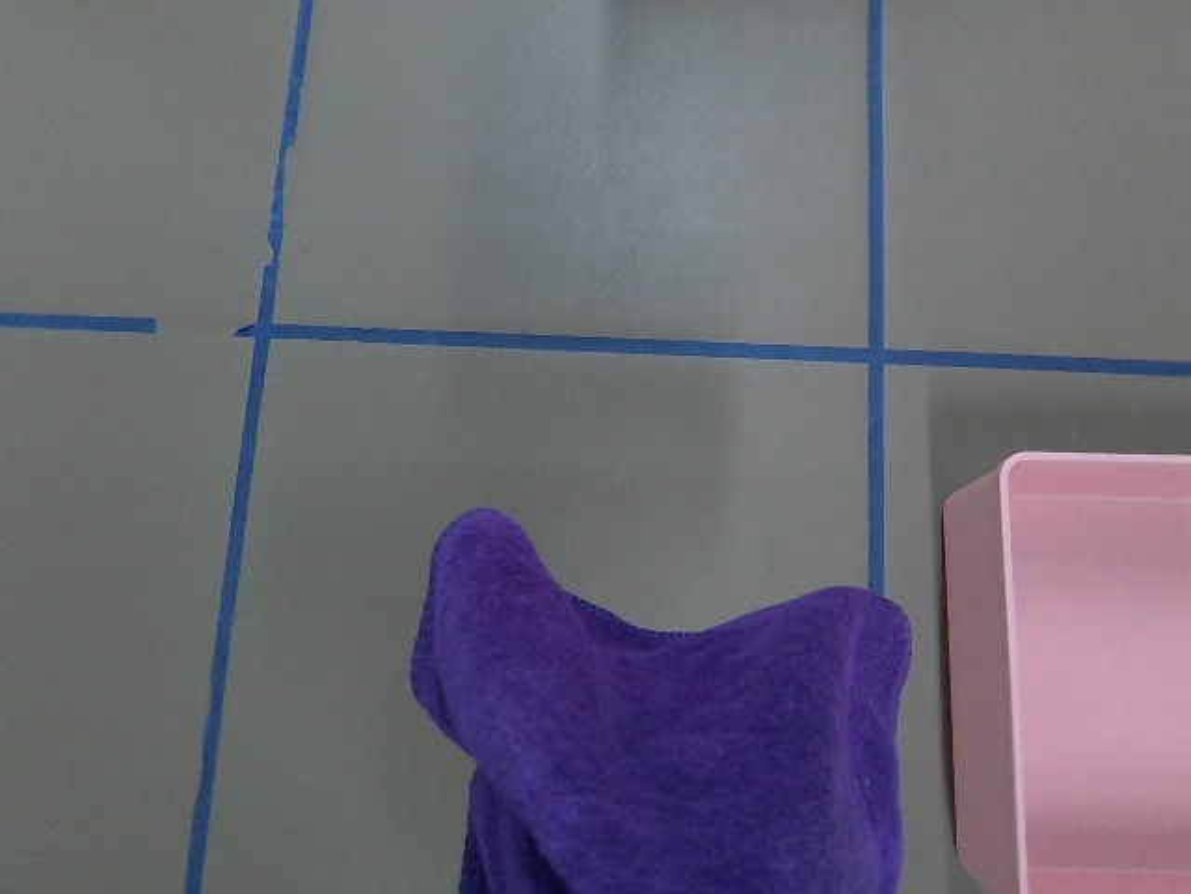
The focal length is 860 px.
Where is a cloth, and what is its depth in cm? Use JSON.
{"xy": [548, 697], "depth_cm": 16.4}
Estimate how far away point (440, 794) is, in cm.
51.3
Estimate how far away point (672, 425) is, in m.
0.550
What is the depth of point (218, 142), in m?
0.586
